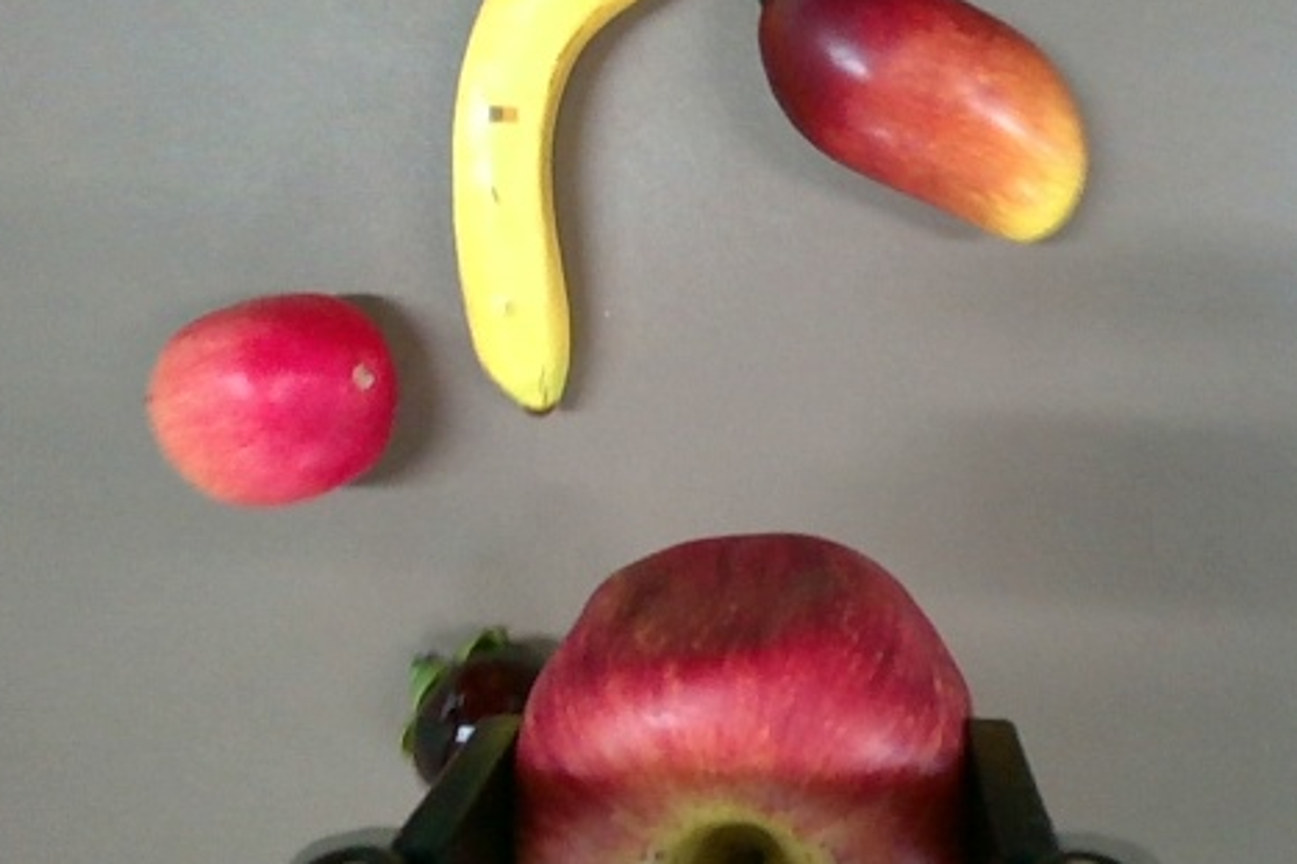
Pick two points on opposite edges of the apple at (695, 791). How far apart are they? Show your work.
Physical size ≈ 5.8 cm
Edge pixels: (520, 791), (962, 791)
Size in pixels = 962 − 520 = 442 px
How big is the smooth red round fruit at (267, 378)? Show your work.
Physical size ≈ 6.9 cm
Edge pixels: (248, 300), (297, 497)
Size in pixels = √((297 − 248)² + (497 − 300)²) = 203 px
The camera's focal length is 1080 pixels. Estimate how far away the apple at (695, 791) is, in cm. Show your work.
Distance from the camera = focal length × physical size / size in pixels = 1080 × 5.8 / 442 = 14.2 cm
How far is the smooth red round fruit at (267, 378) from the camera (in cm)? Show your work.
Distance from the camera = focal length × physical size / size in pixels = 1080 × 6.9 / 203 = 36.7 cm
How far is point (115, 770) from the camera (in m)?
0.454
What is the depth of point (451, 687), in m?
0.396
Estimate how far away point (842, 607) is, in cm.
14.7
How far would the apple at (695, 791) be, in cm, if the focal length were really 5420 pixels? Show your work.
Distance from the camera = focal length × physical size / size in pixels = 5420 × 5.8 / 442 = 71.1 cm
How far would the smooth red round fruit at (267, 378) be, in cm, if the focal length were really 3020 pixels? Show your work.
Distance from the camera = focal length × physical size / size in pixels = 3020 × 6.9 / 203 = 102.7 cm
